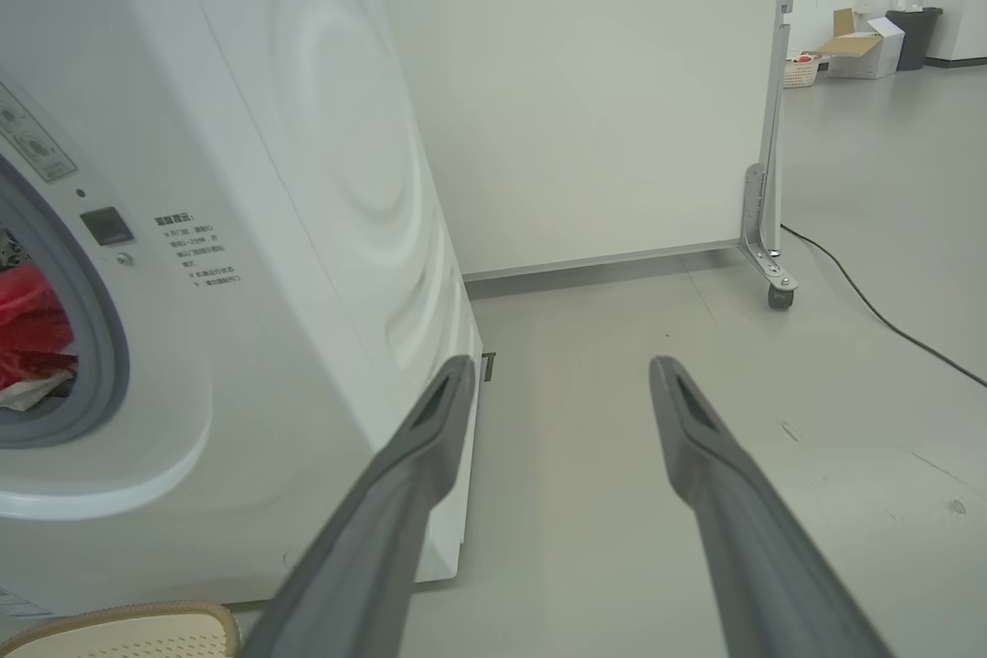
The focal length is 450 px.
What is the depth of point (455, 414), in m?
0.095
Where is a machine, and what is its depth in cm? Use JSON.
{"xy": [193, 161], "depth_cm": 21.6}
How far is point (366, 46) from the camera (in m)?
0.452
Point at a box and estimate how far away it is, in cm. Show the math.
Pixel: (863, 53)
Endpoints: (830, 39), (898, 58)
Size in the image = √((898 - 830)² + (58 - 39)²) = 71 px
True size ≈ 35.6 cm
Depth = focal length × true size / size in the image = 450 × 35.6 / 71 = 225.6 cm
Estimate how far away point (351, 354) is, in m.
0.326
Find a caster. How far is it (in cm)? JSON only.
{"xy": [778, 295], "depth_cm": 79.5}
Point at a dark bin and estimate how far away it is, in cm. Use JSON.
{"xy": [912, 24], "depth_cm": 221.8}
